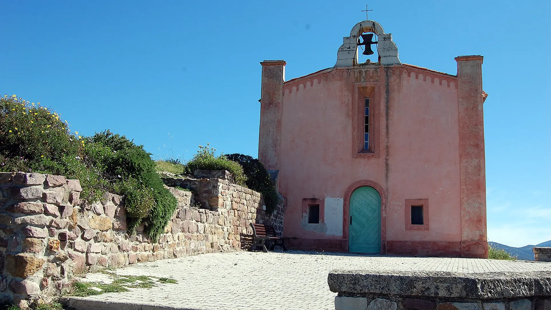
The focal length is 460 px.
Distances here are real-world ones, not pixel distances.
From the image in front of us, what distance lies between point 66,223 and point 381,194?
41.9ft

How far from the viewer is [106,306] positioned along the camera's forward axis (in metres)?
5.36

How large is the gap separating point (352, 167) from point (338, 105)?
2.54 meters

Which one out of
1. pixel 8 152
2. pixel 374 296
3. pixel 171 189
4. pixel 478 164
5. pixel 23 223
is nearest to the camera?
pixel 374 296

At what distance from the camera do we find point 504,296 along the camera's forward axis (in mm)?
4023

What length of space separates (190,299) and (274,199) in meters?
10.7

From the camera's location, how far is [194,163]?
45.4 feet

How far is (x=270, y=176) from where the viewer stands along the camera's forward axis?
56.3 feet

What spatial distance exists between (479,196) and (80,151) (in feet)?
44.4

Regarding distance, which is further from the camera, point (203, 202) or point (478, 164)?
point (478, 164)

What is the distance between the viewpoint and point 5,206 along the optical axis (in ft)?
19.0

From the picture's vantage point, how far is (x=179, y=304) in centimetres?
534

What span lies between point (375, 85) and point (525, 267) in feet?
29.6

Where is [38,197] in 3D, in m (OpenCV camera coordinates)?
(-3.00, 0.54, 5.85)

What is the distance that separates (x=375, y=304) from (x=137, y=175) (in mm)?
5859

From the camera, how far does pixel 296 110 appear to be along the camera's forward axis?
18688 mm

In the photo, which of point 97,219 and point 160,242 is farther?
point 160,242

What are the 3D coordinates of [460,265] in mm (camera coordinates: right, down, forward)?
(4584, 2745, 11438)

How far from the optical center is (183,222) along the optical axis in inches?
412

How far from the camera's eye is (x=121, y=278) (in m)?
6.75

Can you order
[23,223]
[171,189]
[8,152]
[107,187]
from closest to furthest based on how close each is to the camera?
1. [23,223]
2. [8,152]
3. [107,187]
4. [171,189]

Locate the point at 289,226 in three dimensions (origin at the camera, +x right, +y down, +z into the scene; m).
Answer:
(0.55, 2.77, 17.83)
